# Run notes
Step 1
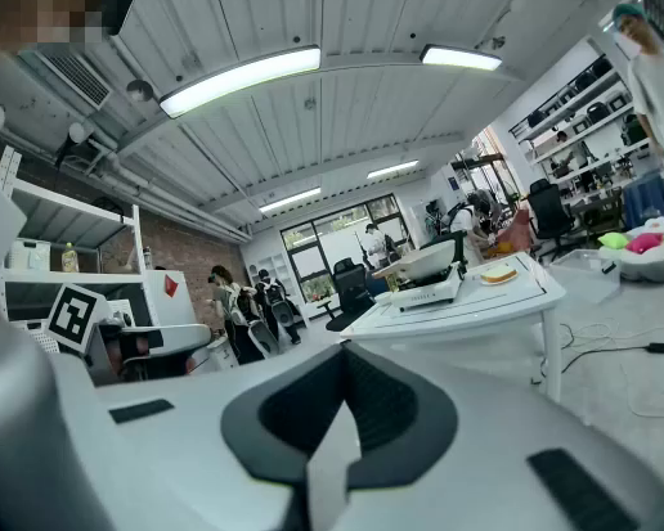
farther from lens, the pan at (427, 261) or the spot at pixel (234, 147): the spot at pixel (234, 147)
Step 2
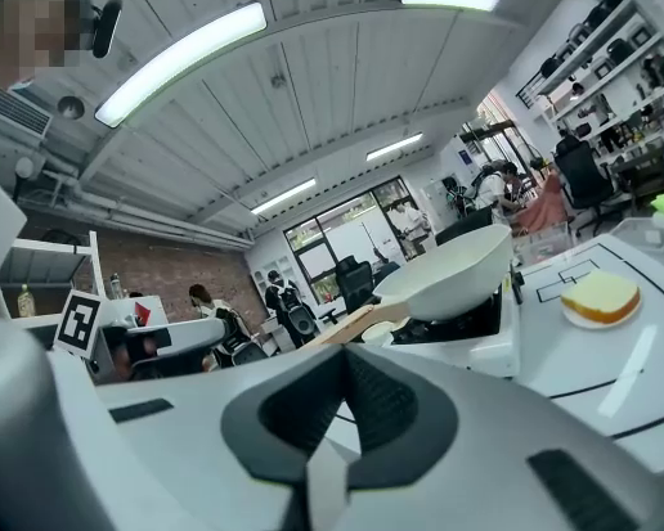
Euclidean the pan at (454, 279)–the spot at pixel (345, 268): 1.92 m
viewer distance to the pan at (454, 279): 0.23 m
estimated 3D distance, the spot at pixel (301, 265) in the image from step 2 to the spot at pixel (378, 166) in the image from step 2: 2.73 m
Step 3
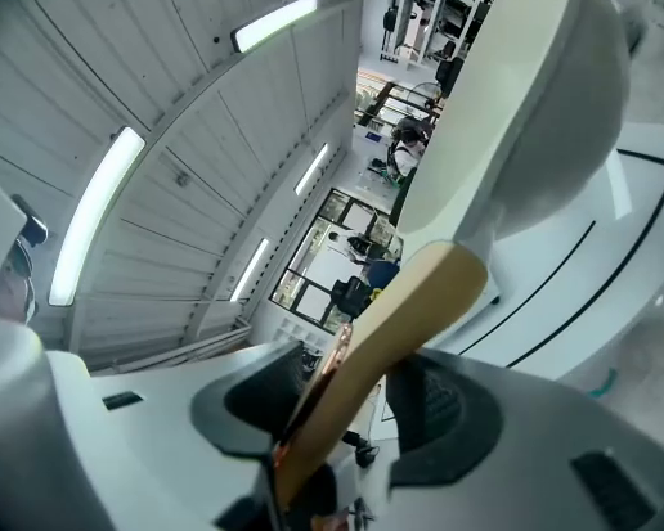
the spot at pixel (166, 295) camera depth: 2.06 m
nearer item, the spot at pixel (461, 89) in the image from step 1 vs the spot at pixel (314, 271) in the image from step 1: the spot at pixel (461, 89) in the image from step 1
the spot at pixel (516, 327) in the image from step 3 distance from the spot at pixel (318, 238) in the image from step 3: 3.92 m
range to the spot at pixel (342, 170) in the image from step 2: 3.75 m
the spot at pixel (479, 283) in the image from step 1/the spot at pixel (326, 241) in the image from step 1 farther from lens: the spot at pixel (326, 241) in the image from step 1
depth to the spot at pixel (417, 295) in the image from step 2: 0.25 m
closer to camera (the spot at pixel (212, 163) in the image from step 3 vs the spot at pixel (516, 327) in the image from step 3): the spot at pixel (516, 327) in the image from step 3
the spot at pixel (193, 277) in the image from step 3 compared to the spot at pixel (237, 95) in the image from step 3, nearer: the spot at pixel (237, 95) in the image from step 3
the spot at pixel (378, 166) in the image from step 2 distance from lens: 3.87 m
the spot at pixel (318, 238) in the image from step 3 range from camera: 4.04 m
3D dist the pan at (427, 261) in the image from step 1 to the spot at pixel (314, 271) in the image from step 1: 3.70 m
